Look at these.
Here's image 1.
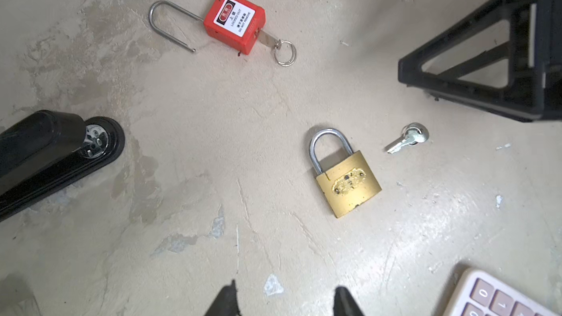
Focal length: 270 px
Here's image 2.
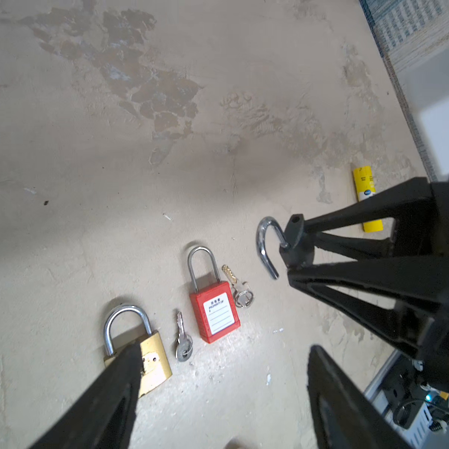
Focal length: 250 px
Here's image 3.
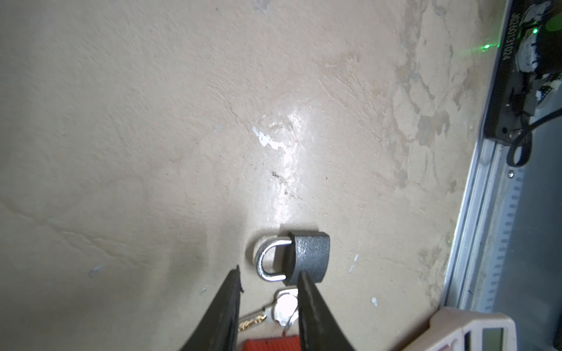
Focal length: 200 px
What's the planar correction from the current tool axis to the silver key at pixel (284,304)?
0.5 inches to the right / 2.1 inches down

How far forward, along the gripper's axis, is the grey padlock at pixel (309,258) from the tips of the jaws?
~1.1 inches

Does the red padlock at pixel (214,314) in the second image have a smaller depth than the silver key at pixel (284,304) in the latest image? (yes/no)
no

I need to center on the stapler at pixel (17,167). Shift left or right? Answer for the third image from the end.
left

